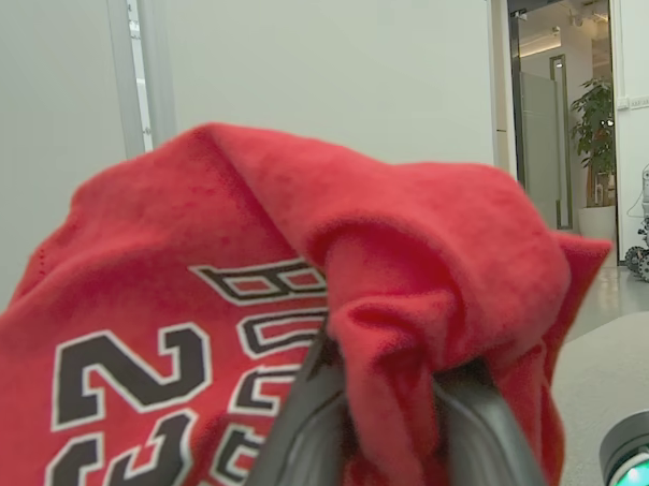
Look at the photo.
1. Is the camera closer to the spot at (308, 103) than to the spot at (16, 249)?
No.
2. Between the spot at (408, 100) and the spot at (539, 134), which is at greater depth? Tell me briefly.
That's the spot at (539, 134).
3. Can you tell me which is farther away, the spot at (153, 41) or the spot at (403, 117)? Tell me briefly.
It would be the spot at (403, 117).
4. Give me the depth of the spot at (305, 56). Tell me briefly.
It's about 105.6 cm away.
